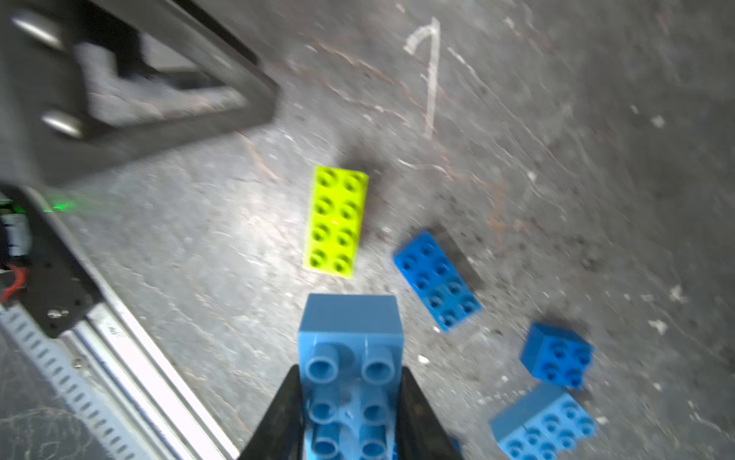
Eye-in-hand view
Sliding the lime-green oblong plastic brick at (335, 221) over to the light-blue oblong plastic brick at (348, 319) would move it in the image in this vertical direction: down.
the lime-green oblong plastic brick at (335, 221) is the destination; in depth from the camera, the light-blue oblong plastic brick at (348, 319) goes farther
